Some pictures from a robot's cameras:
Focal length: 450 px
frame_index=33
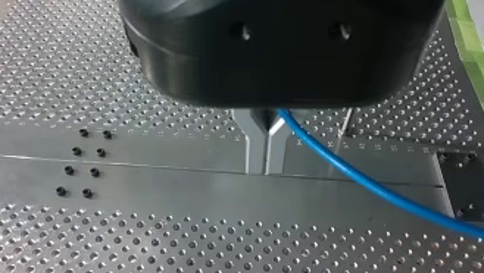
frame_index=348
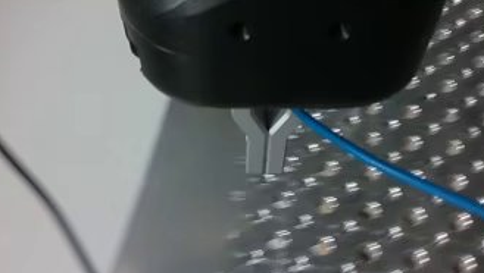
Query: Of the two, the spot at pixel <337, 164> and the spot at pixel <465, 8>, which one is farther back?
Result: spot at pixel <465, 8>
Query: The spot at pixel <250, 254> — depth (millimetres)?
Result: 203
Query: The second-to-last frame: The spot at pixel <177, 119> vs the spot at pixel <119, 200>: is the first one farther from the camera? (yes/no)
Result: Yes.
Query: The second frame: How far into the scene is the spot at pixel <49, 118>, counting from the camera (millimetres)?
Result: 255
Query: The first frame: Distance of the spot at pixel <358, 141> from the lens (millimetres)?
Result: 579
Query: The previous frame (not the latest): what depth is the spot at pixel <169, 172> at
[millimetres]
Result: 535
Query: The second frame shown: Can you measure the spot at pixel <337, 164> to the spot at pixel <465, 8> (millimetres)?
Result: 142
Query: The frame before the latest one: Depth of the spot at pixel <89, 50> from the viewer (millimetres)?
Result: 680
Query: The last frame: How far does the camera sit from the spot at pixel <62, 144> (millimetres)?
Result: 244
